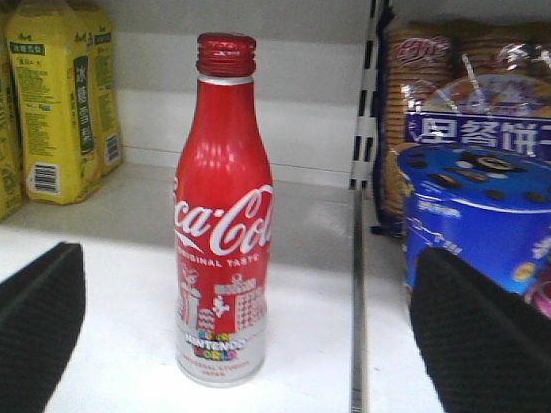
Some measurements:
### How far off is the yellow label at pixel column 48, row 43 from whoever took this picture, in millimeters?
414 millimeters

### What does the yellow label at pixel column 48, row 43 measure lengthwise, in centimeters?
16.7 centimeters

